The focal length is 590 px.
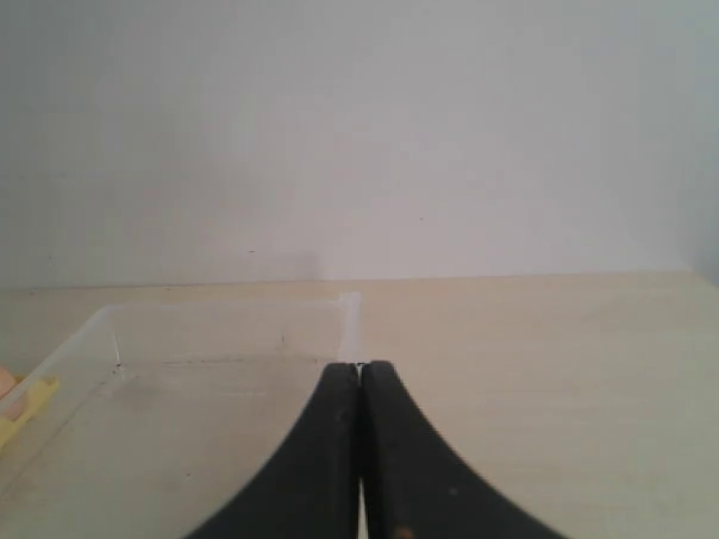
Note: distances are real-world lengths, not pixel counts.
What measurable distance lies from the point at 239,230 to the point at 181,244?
2.92 inches

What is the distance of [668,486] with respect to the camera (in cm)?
39.8

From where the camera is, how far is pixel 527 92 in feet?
1.99

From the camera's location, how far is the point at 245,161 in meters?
0.65

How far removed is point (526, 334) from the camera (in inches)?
22.97

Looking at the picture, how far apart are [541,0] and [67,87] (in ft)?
1.61

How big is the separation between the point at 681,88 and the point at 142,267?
630 millimetres

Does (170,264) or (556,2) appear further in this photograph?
(170,264)

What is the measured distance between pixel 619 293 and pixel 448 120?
271mm

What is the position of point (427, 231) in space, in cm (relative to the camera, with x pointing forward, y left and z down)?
(68.5, -8.0, -4.5)

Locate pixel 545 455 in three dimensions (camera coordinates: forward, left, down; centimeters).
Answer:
(42.9, -13.2, 13.1)

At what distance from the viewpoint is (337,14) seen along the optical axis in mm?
571

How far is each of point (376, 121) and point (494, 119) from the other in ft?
0.41

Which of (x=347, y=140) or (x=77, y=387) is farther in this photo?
(x=347, y=140)

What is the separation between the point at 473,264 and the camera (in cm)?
70.5

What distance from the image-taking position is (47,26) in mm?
580

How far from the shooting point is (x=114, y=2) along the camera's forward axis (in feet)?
1.86

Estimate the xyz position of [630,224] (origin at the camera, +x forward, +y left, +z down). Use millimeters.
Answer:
(675, -308, -52)

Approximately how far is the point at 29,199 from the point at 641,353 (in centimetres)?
66.9

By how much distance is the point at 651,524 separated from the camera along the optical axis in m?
0.37

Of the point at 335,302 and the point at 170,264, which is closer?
the point at 335,302
